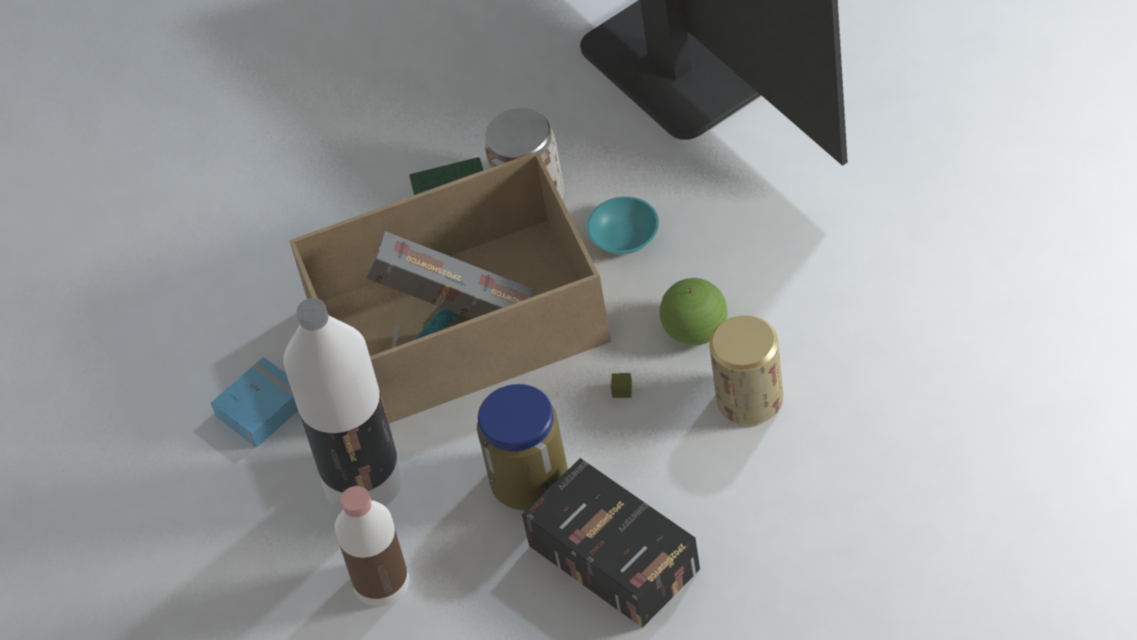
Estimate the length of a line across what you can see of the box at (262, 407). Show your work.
True size ≈ 7.5 cm
Endpoints: (237, 379), (279, 426)
Apparent size = sqrt((279 - 237)^2 + (426 - 379)^2) = 63 px
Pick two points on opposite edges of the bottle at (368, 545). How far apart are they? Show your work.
True size ≈ 5.9 cm
Endpoints: (343, 554), (397, 536)
Apparent size = sqrt((397 - 343)^2 + (554 - 536)^2) = 57 px
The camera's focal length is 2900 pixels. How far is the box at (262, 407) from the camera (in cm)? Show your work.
Depth = focal length * true size / apparent size = 2900 * 7.5 / 63 = 345.2 cm
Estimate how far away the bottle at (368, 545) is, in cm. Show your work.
Depth = focal length * true size / apparent size = 2900 * 5.9 / 57 = 300.2 cm
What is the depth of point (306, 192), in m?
3.458
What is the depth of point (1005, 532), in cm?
305.7
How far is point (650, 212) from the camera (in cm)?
335.2
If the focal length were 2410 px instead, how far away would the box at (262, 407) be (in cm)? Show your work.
Depth = focal length * true size / apparent size = 2410 * 7.5 / 63 = 286.9 cm
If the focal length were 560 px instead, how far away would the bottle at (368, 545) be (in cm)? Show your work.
Depth = focal length * true size / apparent size = 560 * 5.9 / 57 = 58.0 cm
